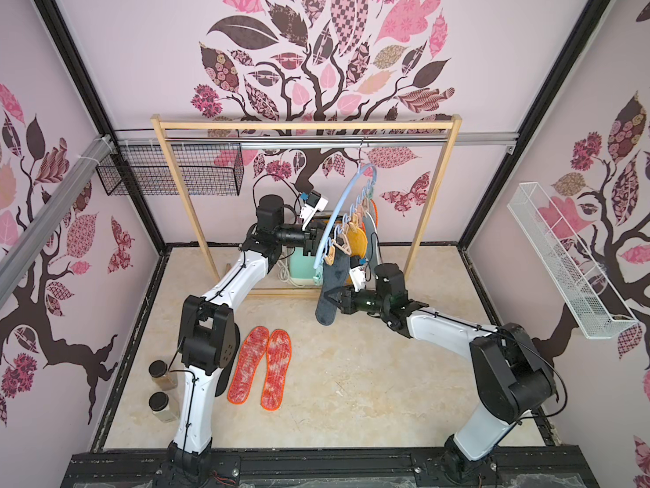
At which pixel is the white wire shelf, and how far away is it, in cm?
(593, 300), 68.2 cm
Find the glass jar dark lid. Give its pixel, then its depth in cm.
(165, 379), 82.3 cm
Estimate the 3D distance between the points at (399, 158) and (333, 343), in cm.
62.0
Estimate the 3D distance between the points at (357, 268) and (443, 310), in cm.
43.5
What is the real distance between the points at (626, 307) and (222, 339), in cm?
82.0
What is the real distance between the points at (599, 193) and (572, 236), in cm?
11.4
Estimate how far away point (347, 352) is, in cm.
95.7
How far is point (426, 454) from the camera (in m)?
0.770
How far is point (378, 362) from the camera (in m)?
0.949
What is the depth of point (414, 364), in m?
0.934
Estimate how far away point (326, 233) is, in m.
0.639
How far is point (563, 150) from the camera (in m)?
0.784
